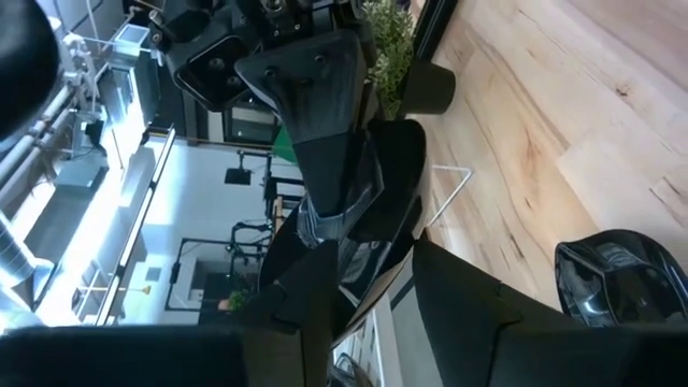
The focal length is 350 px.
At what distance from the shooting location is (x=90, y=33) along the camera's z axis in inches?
144.29

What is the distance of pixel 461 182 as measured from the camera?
439mm

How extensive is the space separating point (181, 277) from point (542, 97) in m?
3.967

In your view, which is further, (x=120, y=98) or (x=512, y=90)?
(x=120, y=98)

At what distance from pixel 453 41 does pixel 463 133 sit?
0.152 metres

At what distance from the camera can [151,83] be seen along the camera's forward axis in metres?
4.255

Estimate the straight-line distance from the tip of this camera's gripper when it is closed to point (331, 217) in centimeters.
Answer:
4.7

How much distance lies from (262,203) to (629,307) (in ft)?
13.125

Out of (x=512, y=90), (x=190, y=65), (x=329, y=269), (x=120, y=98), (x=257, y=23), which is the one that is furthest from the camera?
(x=120, y=98)

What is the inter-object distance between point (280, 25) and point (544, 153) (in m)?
0.266

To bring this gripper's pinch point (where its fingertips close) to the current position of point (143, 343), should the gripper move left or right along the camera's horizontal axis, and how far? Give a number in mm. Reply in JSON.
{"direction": "left", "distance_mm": 31}

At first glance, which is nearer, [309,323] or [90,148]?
[309,323]

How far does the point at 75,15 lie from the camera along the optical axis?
137.33 inches

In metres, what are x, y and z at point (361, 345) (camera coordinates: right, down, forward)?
(0.012, 0.121, 0.282)

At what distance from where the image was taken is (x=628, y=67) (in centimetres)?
24.7

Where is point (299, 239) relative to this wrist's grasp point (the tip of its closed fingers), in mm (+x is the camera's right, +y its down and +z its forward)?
(-32, 1, 54)

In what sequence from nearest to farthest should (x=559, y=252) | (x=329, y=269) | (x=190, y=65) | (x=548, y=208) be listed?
1. (x=329, y=269)
2. (x=190, y=65)
3. (x=559, y=252)
4. (x=548, y=208)

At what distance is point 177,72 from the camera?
18.5 centimetres

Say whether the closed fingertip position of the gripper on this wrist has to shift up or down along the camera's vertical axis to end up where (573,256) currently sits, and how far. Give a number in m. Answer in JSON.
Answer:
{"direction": "down", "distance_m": 0.023}

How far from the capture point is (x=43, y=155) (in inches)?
124.10

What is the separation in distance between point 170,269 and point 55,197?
4.258ft

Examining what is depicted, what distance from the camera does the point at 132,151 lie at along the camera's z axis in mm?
4082

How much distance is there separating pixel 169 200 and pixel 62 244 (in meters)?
1.055

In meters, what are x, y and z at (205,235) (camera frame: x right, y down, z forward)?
(-1.557, 0.435, 3.850)

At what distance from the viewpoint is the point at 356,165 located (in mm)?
158

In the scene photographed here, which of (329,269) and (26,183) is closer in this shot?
(329,269)

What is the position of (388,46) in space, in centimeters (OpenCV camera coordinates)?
(4.9, -17.3, 40.1)
